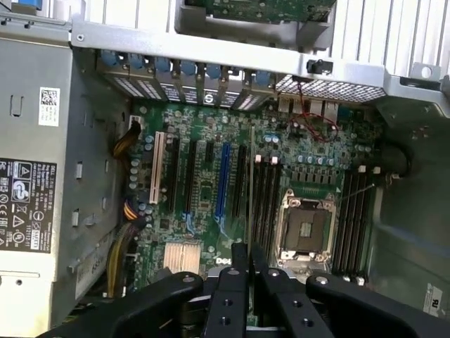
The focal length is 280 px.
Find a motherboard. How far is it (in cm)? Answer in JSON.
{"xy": [221, 177], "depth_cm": 34.9}
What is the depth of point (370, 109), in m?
0.36
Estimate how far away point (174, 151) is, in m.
0.34
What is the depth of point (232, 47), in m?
0.19
